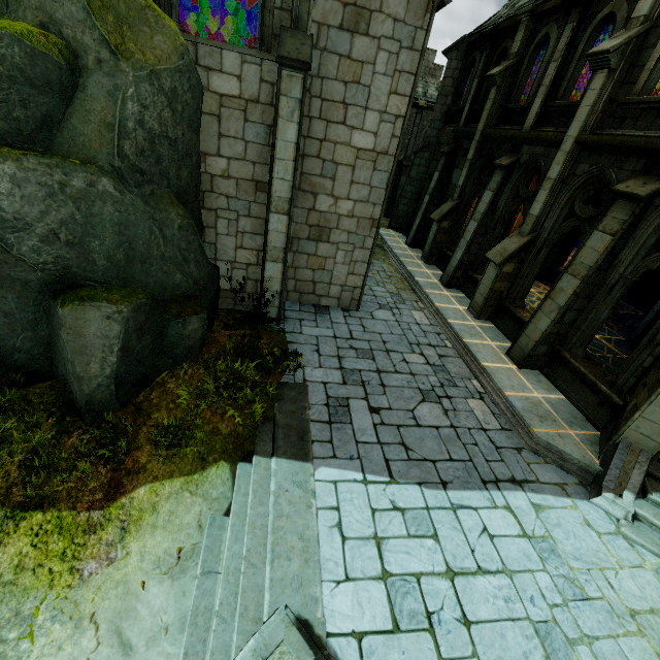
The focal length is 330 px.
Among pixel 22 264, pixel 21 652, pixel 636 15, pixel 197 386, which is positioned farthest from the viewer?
pixel 636 15

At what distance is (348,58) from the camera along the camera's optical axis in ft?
24.2

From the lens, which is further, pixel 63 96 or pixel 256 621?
pixel 63 96

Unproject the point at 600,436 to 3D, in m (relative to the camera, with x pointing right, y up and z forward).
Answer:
(5.83, -2.30, 7.11)

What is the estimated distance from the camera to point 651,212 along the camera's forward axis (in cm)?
682

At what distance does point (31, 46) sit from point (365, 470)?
7714 mm

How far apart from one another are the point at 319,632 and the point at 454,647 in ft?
5.31

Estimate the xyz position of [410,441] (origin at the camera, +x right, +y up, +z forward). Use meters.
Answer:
(1.58, -2.19, 6.46)

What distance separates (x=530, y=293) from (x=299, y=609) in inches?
507

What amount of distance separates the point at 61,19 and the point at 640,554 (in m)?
11.9

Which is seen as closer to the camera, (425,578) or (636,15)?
(425,578)

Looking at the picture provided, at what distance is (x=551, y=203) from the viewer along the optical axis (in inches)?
364

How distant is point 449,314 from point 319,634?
938 centimetres

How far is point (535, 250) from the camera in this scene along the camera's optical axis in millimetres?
9742

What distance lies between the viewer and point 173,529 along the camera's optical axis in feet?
16.2

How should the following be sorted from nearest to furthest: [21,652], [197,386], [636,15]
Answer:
[21,652] → [197,386] → [636,15]

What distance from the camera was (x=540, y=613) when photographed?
4371mm

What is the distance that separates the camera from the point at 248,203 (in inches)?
321

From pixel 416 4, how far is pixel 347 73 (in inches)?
73.5

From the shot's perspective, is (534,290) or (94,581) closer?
(94,581)

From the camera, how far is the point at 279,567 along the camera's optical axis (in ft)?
14.0

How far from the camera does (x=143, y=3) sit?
5.08 metres

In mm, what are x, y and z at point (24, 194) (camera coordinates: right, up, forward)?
(-4130, 1832, 4457)
